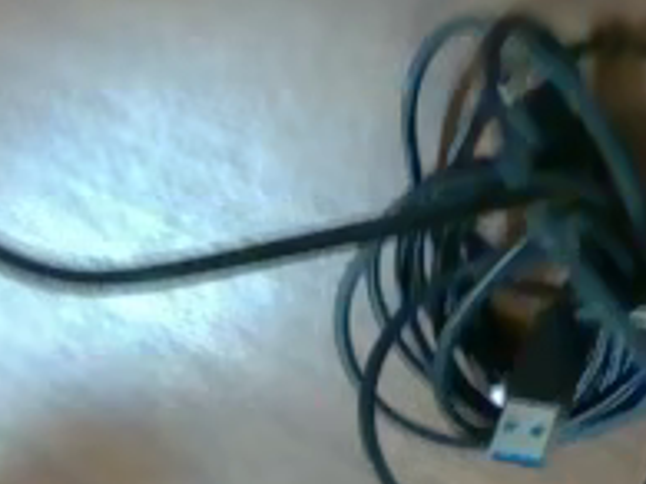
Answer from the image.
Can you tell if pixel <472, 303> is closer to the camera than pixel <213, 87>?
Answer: yes
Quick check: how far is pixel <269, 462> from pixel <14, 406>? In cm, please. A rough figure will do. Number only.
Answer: 12
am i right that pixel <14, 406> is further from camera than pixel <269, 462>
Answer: yes
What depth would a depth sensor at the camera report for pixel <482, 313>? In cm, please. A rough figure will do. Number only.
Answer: 28
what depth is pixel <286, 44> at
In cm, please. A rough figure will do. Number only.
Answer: 31
